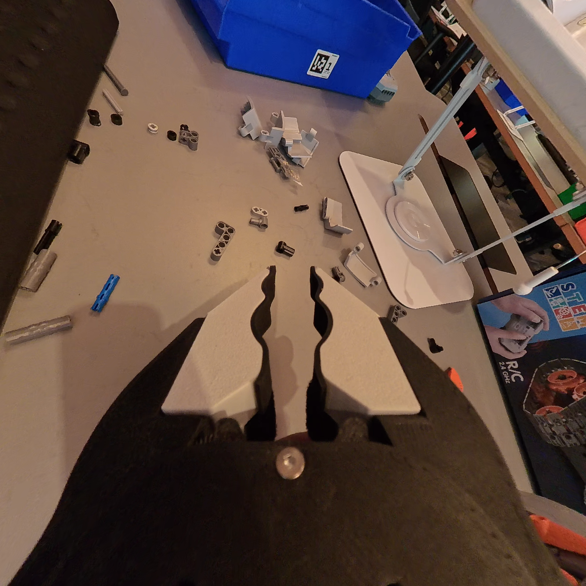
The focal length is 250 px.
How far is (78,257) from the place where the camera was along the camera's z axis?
0.15 metres

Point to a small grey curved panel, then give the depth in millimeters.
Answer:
(359, 266), 256 millimeters

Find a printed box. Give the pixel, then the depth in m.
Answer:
[539, 364], 0.257 m

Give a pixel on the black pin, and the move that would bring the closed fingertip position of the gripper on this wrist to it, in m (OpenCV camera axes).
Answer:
(285, 248), offset (-0.007, -0.024, 0.063)

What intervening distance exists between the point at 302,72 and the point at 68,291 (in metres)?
0.38

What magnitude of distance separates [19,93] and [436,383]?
0.27 metres

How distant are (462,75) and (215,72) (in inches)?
97.21

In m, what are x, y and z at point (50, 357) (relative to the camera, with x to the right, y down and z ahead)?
(-0.126, 0.033, 0.127)

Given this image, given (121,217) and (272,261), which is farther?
(272,261)

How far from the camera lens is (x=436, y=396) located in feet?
0.22

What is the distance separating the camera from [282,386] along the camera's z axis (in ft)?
0.57

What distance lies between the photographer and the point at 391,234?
303 millimetres

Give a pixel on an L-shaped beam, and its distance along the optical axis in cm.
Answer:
(222, 240), 19.1 cm

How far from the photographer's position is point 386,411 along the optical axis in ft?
0.21

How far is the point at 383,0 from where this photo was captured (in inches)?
14.73

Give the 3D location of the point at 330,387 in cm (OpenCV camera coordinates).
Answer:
(1.1, 2.7, 6.9)

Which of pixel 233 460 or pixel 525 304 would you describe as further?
pixel 525 304

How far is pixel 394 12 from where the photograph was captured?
367 mm

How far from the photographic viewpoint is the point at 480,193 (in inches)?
20.13

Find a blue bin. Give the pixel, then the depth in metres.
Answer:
(304, 41), 0.293 metres

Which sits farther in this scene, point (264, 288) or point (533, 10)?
point (533, 10)

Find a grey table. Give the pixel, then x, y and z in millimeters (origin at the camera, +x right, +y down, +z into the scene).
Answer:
[152,196], at (-107, -73, 187)

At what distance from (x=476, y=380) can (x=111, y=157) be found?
402mm
